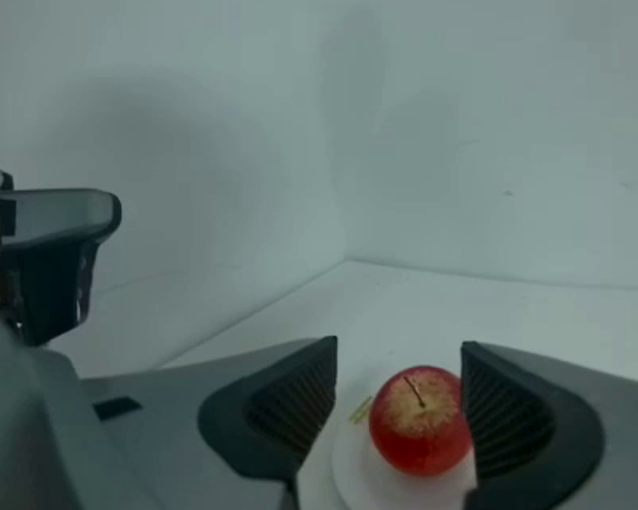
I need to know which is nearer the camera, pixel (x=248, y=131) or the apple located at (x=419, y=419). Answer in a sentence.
From the camera's viewpoint, the closer of pixel (x=248, y=131) and the apple located at (x=419, y=419) is the apple located at (x=419, y=419).
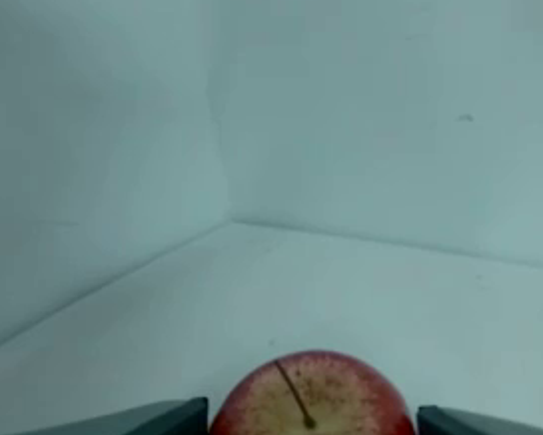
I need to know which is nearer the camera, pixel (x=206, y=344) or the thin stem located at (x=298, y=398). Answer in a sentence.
From the camera's viewpoint, the closer of pixel (x=206, y=344) and the thin stem located at (x=298, y=398) is the thin stem located at (x=298, y=398).
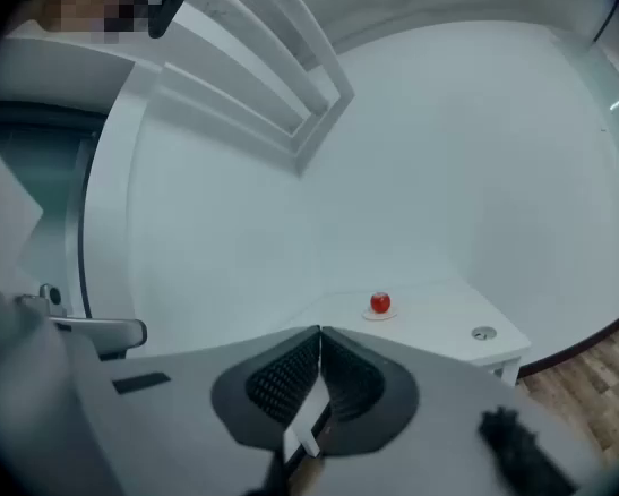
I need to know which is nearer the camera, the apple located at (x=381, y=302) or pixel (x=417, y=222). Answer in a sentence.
From the camera's viewpoint, the closer of the apple located at (x=381, y=302) and pixel (x=417, y=222) is the apple located at (x=381, y=302).
